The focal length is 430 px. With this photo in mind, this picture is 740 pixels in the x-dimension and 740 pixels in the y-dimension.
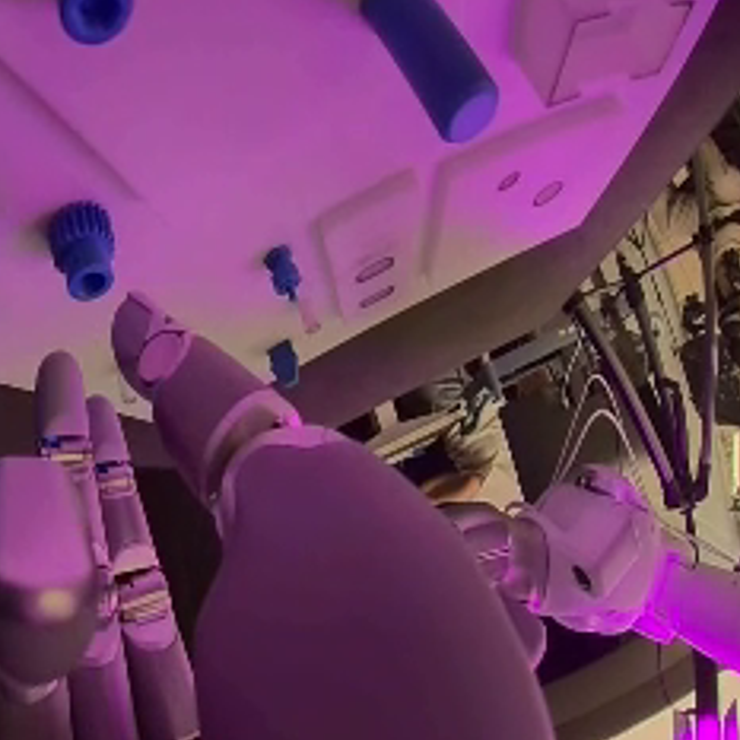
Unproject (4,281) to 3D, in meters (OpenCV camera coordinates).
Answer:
(-0.122, -0.034, 0.113)

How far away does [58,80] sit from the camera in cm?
7.7

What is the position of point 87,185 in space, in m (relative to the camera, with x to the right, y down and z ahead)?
(-0.081, -0.051, 0.111)

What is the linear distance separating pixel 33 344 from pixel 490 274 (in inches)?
14.29

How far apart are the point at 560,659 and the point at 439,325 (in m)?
3.021

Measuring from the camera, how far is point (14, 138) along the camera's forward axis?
0.269ft

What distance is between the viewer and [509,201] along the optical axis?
26.2 cm

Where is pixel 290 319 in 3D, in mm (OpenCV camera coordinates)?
(-49, -26, 275)

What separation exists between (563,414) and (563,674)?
198.3 cm

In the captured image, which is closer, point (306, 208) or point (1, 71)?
point (1, 71)

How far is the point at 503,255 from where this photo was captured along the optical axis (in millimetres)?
351

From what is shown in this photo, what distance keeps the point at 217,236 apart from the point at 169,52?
3.24 inches

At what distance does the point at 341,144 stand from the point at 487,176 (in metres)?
0.097

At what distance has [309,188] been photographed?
0.575ft

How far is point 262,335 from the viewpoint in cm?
27.2

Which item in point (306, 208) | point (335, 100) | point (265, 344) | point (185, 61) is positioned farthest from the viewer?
point (265, 344)

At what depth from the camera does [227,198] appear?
0.500 ft

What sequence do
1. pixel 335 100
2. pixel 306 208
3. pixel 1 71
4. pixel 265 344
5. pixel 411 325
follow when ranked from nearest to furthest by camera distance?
1. pixel 1 71
2. pixel 335 100
3. pixel 306 208
4. pixel 265 344
5. pixel 411 325

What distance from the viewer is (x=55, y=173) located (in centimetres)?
9.9

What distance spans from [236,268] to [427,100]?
125mm

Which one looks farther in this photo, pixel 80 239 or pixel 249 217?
pixel 249 217

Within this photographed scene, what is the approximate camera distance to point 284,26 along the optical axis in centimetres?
10.4

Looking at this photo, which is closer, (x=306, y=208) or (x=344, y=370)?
(x=306, y=208)
